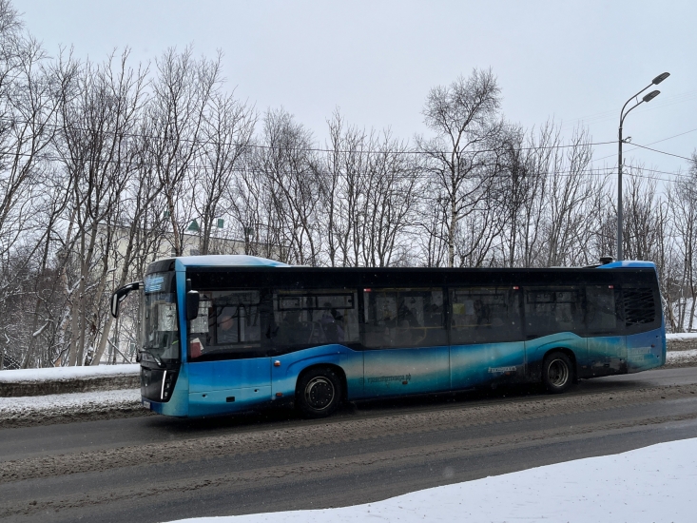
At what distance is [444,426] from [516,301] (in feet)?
14.6

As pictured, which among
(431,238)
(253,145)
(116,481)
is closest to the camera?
(116,481)

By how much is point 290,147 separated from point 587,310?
16.5 meters

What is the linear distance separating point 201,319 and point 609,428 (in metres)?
7.04

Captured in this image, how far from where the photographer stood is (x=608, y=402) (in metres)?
12.4

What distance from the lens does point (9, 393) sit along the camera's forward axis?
1337 centimetres

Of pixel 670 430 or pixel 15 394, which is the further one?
pixel 15 394

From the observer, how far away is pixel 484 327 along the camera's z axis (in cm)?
1326

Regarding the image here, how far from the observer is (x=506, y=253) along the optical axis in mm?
33312

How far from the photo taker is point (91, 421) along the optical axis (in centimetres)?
1112

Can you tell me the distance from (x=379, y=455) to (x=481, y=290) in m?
6.05

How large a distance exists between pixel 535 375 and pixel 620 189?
12573mm

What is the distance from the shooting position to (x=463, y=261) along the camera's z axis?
3083cm

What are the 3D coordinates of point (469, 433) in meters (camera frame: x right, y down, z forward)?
(1.95, 2.77, 9.70)

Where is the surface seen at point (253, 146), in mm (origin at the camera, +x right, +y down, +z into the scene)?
(-3997, -4816, 25297)

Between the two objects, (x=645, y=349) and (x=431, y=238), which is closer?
(x=645, y=349)

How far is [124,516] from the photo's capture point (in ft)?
19.3

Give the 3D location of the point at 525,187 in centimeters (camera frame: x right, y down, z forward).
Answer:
(888, -370, 3020)

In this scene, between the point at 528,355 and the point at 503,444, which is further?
the point at 528,355

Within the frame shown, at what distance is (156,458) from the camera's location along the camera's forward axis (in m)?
8.16

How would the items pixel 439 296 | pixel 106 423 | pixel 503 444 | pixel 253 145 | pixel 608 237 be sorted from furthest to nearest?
1. pixel 608 237
2. pixel 253 145
3. pixel 439 296
4. pixel 106 423
5. pixel 503 444

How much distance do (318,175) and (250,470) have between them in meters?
20.7

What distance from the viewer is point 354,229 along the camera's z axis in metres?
27.6
